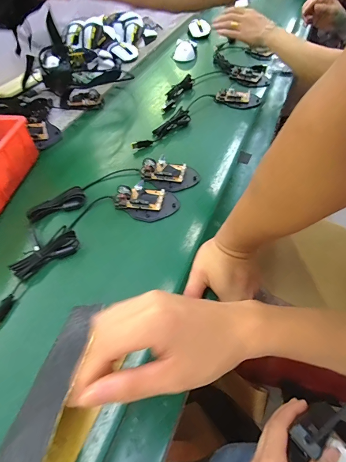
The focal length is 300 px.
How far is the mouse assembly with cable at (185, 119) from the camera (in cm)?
68.1
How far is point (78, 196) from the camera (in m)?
0.516
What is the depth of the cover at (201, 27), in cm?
101.1
